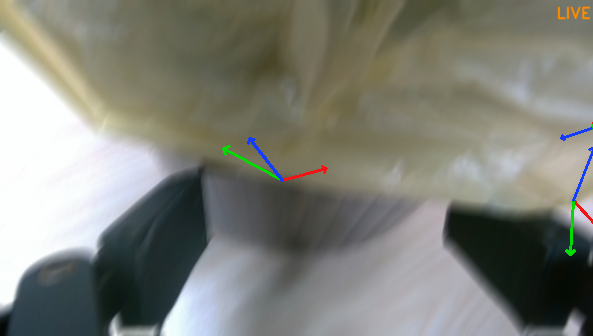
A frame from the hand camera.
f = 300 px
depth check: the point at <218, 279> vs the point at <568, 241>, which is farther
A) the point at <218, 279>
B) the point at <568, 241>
A)

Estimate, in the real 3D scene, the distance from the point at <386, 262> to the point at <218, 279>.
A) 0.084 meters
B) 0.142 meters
A)

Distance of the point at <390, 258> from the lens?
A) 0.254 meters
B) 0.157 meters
B)

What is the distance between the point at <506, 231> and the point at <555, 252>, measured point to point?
0.011 meters.

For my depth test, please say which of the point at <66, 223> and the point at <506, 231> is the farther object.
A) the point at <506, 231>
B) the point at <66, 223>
B)

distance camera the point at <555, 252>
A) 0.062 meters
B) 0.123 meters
A)

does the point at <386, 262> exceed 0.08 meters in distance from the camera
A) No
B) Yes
B)

